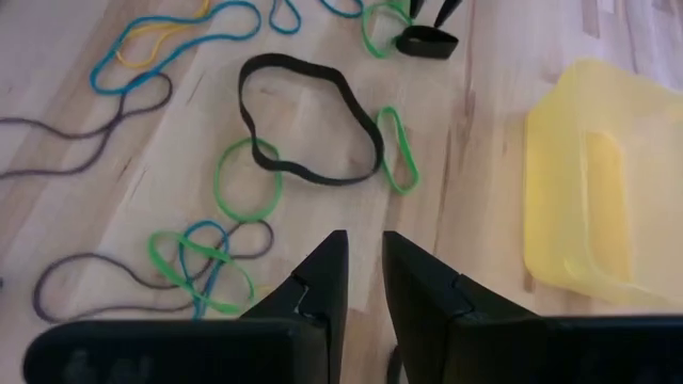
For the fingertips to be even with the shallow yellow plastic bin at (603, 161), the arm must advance 0.231m.
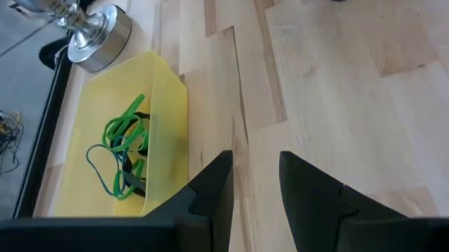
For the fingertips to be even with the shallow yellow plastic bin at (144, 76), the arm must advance 0.238m.
